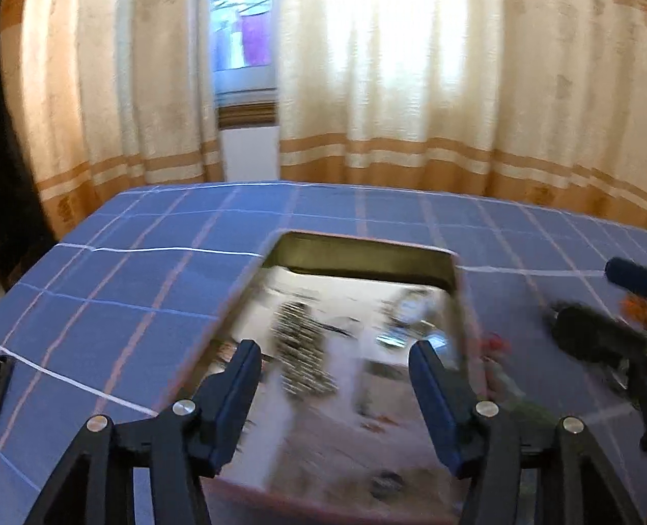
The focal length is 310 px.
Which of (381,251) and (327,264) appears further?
(327,264)

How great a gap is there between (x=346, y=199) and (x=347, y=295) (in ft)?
0.639

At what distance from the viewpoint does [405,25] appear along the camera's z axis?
543mm

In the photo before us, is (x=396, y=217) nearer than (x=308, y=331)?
No

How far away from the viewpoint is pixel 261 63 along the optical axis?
0.758 meters

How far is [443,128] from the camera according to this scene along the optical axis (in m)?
0.737

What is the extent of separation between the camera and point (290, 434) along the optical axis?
0.157 metres

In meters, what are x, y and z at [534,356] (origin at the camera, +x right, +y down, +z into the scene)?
(0.165, 0.074, 0.197)

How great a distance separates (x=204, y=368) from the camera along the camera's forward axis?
0.524 ft

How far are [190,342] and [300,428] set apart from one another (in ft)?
0.345

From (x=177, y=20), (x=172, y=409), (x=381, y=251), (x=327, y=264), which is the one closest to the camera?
(x=172, y=409)

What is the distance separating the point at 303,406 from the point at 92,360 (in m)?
0.169

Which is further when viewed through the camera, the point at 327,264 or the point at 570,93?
the point at 570,93

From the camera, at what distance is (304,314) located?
240mm

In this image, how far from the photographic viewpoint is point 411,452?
146 mm

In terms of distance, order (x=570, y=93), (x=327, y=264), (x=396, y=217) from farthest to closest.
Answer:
(x=570, y=93) > (x=396, y=217) > (x=327, y=264)

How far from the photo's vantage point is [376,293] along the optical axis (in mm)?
257

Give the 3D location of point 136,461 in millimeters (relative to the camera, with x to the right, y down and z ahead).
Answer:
(-49, 51, 58)

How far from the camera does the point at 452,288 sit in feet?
0.747

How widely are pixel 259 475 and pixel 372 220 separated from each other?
12.01 inches

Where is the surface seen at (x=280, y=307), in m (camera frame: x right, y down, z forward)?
(-0.033, 0.035, 0.242)

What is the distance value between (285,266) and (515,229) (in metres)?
0.314

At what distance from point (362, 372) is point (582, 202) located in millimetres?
1081
